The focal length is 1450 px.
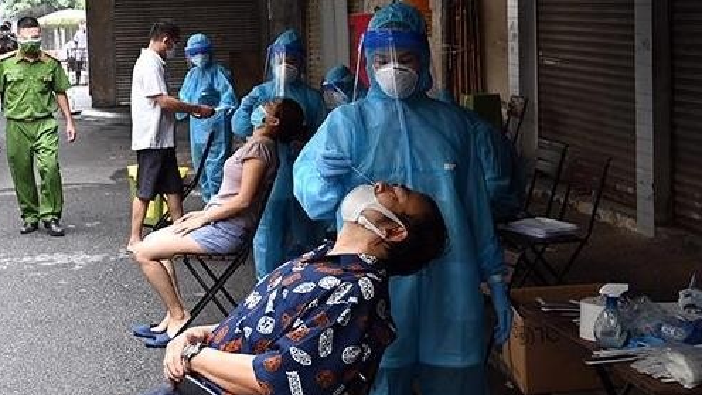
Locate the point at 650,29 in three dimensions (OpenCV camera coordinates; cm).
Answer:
(208, -117, 1001)

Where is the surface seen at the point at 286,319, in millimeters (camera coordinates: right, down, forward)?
(-168, 317, 3769)

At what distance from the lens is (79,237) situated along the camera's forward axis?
1175 cm

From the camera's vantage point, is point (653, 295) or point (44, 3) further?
point (44, 3)

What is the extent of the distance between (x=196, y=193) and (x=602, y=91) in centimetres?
453

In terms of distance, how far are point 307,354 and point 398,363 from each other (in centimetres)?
100

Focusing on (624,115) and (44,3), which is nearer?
(624,115)

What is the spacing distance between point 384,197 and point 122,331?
460cm

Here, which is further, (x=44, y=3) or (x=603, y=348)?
(x=44, y=3)

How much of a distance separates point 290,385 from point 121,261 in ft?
23.0

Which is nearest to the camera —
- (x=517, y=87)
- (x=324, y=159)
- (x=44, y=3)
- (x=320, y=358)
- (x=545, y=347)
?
(x=320, y=358)

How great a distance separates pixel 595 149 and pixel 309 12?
14.7m

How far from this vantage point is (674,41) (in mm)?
9875

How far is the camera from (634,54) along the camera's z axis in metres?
10.4

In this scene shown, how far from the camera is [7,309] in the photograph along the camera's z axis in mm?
9002

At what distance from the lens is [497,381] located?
7.10 meters

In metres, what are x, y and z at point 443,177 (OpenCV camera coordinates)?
(0.30, -0.06, 4.71)

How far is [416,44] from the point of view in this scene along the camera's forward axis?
4.94 metres

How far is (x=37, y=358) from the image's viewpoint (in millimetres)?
7691

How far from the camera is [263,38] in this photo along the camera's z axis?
2861 centimetres

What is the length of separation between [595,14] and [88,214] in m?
4.90

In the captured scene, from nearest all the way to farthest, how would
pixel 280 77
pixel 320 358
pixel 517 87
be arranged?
pixel 320 358 → pixel 280 77 → pixel 517 87

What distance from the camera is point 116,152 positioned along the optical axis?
19.4m
